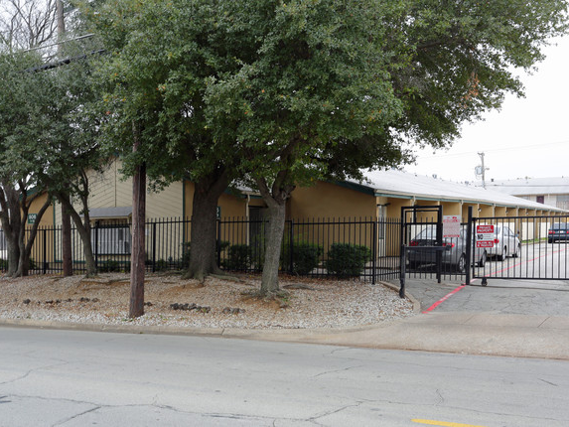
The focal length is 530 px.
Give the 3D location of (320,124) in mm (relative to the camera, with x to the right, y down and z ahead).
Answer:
(626, -1557, 9334)

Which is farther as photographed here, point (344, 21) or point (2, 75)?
point (2, 75)

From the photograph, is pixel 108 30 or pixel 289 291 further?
pixel 289 291

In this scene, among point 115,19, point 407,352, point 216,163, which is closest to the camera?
point 407,352

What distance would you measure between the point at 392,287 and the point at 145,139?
24.5 ft

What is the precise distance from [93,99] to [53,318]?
17.0 ft

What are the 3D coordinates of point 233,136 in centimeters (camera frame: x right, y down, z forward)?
(-96, -145, 1005)

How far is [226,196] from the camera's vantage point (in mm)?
21778

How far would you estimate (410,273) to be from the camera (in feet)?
57.0

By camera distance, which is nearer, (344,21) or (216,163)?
(344,21)

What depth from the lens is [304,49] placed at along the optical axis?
9.83m

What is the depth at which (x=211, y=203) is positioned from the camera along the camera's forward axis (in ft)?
50.7

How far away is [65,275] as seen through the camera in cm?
1732

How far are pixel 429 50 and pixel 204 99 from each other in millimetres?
6312

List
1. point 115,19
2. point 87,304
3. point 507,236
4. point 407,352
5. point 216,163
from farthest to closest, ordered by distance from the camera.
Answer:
point 507,236, point 216,163, point 87,304, point 115,19, point 407,352

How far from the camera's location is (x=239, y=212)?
22407 millimetres

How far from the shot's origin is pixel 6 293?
15.4 metres

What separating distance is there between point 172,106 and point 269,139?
6.33ft

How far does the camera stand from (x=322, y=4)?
29.3 ft

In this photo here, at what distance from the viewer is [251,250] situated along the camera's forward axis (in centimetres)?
1777

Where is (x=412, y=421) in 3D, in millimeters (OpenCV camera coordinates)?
(1193, 1938, 4971)

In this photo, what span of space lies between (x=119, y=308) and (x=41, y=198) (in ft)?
48.4

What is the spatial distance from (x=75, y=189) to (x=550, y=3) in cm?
1218
